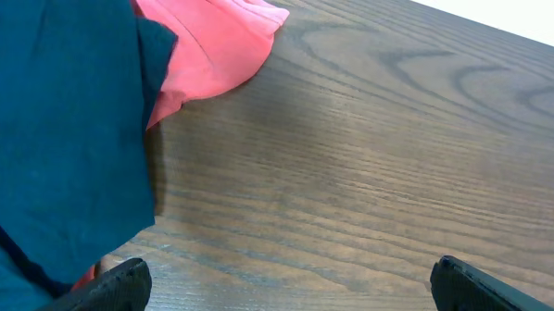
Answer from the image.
the depth at the cloth seen at x=82, y=54?
Answer: Approx. 21.4 cm
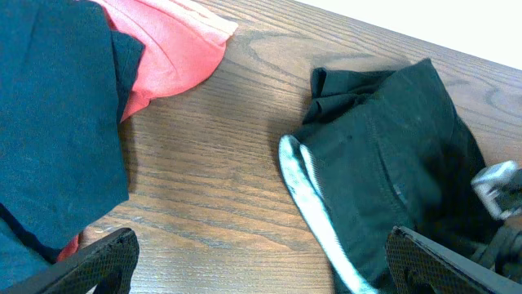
the depth at the garment seen at x=69, y=60?
Answer: Approx. 23.1 cm
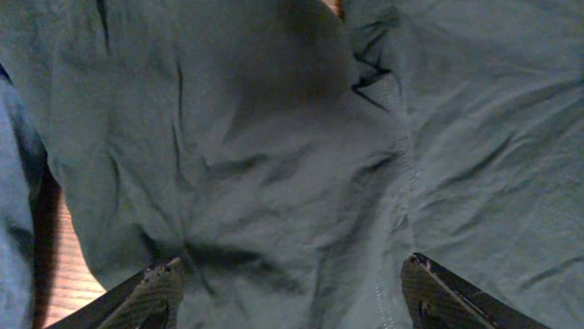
the depth at the cloth seen at x=21, y=147?
Answer: Approx. 19.2 cm
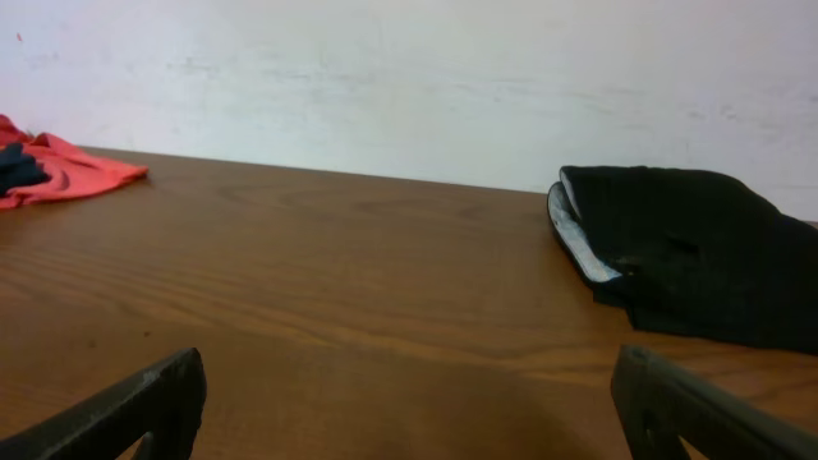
the depth at the black cloth seen at x=713, y=257?
Answer: Approx. 40.1 cm
